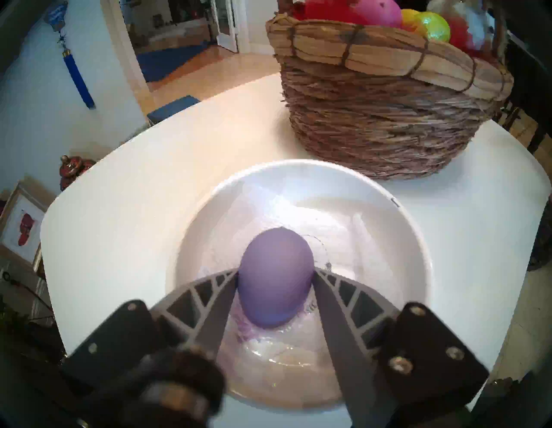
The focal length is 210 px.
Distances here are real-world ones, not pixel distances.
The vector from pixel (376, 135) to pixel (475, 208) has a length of 134 millimeters.
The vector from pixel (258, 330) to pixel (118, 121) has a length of 1390 millimeters.
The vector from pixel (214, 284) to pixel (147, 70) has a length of 3933 millimeters.
